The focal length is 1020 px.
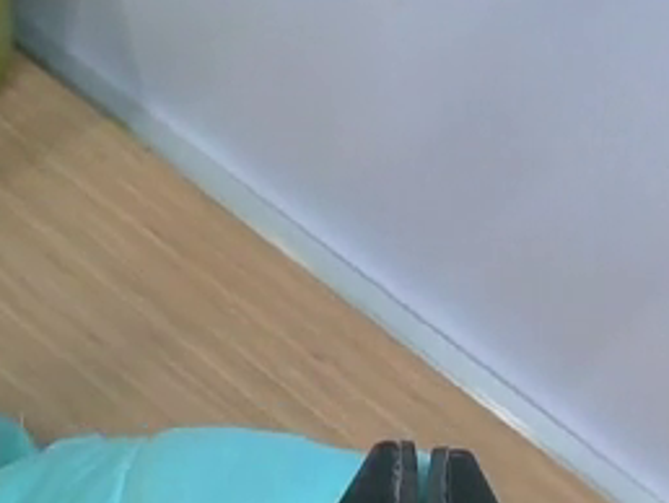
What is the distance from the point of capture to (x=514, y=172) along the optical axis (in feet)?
2.061

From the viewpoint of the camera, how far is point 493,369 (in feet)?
2.452

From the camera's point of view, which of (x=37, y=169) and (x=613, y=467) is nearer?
(x=613, y=467)

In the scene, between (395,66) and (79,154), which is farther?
(79,154)

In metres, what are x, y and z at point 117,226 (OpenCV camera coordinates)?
(-0.156, -0.016, 0.766)

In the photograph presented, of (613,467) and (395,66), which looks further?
(613,467)

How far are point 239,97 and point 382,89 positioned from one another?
141 mm

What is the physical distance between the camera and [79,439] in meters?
0.655

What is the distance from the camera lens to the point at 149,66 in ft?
2.669

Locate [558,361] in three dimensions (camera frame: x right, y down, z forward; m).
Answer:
(0.158, 0.078, 0.702)

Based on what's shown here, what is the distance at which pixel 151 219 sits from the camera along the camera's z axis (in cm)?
77.7

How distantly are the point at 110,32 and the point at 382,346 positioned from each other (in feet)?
1.056

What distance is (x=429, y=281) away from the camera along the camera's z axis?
2.447ft

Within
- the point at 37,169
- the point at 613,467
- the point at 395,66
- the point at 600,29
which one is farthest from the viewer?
the point at 37,169

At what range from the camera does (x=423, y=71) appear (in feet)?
2.069

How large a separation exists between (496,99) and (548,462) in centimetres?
26.8

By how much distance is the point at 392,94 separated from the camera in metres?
0.659

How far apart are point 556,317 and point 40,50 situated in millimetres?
483

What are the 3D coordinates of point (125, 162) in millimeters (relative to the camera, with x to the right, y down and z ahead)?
(-157, -66, 805)

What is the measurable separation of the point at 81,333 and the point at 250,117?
198mm

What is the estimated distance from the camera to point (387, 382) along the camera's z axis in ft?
2.385

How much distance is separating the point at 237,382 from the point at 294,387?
39 millimetres

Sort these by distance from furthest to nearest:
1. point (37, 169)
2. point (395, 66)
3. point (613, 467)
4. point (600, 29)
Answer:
point (37, 169)
point (613, 467)
point (395, 66)
point (600, 29)
